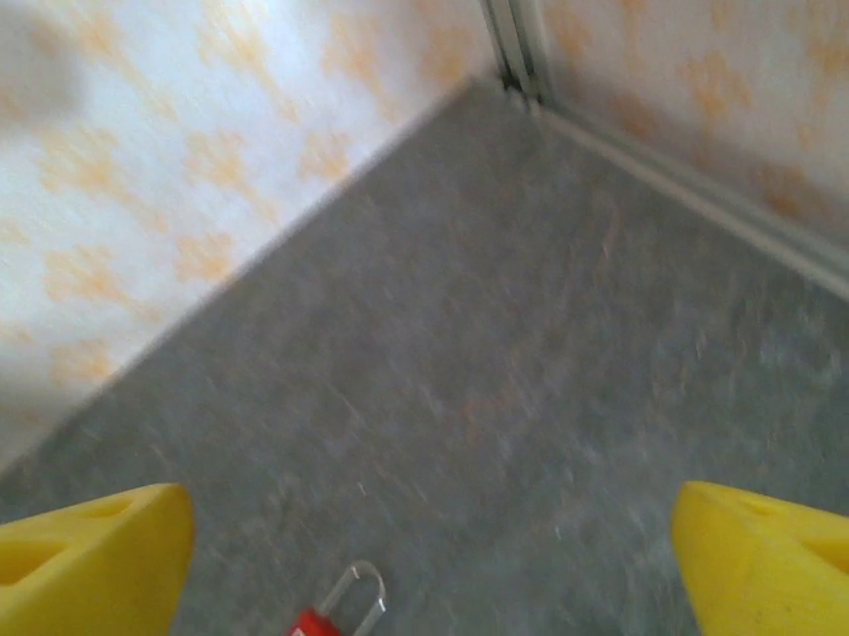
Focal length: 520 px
Which is nearer the fingertip pads, the wallpaper seen at <175, 131> or the red padlock? Return JSON.
Answer:
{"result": "red padlock"}
